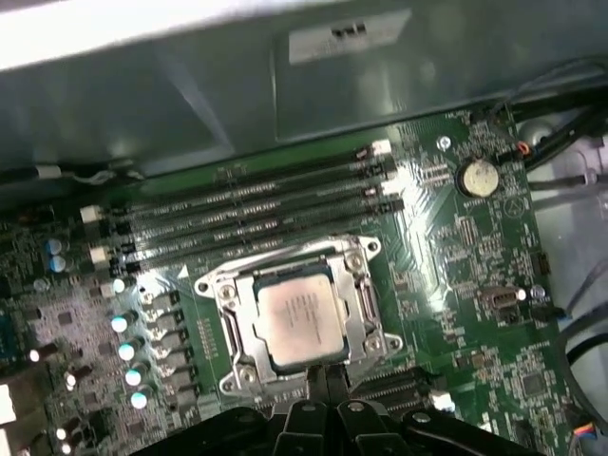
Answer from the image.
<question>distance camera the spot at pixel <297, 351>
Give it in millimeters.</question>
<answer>200 millimeters.</answer>
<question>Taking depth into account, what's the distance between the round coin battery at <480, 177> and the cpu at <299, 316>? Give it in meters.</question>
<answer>0.124 meters.</answer>
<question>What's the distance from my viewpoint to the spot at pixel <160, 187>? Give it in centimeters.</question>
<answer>20.0 centimeters.</answer>
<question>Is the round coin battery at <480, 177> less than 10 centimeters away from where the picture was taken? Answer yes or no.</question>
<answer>No.</answer>
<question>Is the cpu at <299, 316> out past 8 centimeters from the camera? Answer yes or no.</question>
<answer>Yes.</answer>
